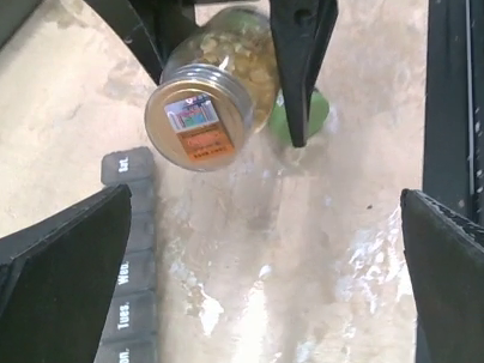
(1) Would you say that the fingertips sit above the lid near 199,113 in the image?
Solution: No.
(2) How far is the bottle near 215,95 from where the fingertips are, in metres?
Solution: approx 0.045 metres
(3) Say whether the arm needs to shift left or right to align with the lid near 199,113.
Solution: Left, that's it.
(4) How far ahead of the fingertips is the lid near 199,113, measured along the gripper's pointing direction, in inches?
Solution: 1.4 inches or so.
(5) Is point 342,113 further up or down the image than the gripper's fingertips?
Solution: In the image, point 342,113 appears further up.
